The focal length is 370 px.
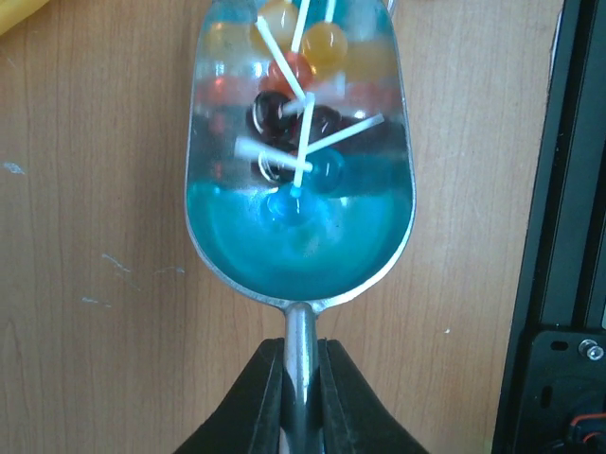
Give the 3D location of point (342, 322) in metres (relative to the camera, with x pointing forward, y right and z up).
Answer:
(0.238, 0.028, -0.060)

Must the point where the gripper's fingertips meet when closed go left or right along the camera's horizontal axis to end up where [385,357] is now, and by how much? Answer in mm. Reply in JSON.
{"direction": "right", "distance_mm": 56}

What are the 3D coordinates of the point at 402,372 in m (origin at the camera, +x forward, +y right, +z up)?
(0.241, 0.068, -0.094)

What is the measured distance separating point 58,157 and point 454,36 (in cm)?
25.0

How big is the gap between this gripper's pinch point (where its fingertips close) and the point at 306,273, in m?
0.04

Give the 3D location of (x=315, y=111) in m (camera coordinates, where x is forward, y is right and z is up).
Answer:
(0.167, 0.007, 0.053)

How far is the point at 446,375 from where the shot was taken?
0.791 feet

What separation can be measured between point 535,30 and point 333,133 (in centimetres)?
15.3

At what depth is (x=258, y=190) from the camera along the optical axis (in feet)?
0.49

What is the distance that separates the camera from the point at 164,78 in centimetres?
22.0

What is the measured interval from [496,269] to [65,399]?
296mm

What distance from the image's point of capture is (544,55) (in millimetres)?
216

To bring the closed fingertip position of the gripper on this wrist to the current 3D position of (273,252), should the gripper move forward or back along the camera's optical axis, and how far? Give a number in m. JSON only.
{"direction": "forward", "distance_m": 0.042}

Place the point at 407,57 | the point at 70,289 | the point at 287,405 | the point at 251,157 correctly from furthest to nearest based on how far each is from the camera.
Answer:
the point at 70,289 > the point at 407,57 > the point at 251,157 > the point at 287,405

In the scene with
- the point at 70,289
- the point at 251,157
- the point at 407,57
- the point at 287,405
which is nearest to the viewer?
the point at 287,405

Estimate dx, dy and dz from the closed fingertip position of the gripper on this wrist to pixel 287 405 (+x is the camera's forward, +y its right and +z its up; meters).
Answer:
(-0.015, -0.003, -0.004)

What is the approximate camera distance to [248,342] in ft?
0.79

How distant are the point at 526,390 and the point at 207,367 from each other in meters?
0.21

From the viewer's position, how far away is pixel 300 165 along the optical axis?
155 millimetres

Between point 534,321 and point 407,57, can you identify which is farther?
point 534,321

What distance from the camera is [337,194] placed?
0.489 feet

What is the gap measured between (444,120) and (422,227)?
0.07 meters

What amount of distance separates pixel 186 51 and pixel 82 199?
0.11m

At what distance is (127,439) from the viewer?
0.25 meters

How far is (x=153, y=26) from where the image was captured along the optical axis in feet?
0.71

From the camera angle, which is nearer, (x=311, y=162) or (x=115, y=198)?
(x=311, y=162)

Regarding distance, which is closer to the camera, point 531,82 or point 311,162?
point 311,162
